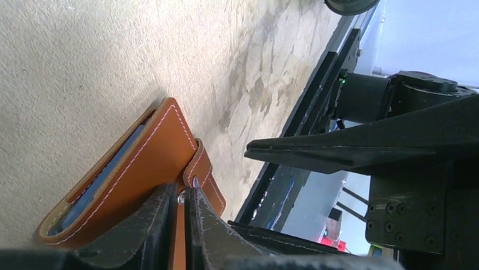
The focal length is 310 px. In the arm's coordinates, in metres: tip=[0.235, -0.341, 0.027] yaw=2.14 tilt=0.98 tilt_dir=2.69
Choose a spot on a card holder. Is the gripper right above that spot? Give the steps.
Card holder: pixel (157, 156)
Spot straight below the gripper: (149, 178)
Gap right in the picture ≈ -0.007 m (measured in the arm's xy plane; from this camera angle, the point appears right of the landing spot)
Gap up in the picture ≈ 0.020 m
Picture right, in the arm's axes = (cos(yaw), sin(yaw)) = (cos(2.14), sin(2.14)) = (-0.539, 0.842)
Picture up, in the arm's axes = (-sin(yaw), cos(yaw)) = (-0.842, -0.539)
Move = gap right · picture right + gap up · picture up = -0.007 · (-0.539, 0.842) + 0.020 · (-0.842, -0.539) = (-0.013, -0.017) m
Goal = tip + move = (0.235, -0.341) + (-0.013, -0.017) = (0.222, -0.358) m
Distance to move = √((-0.013)² + (-0.017)²) = 0.021 m
Lined up (within 0.02 m)? 0.021 ≥ 0.02, so no
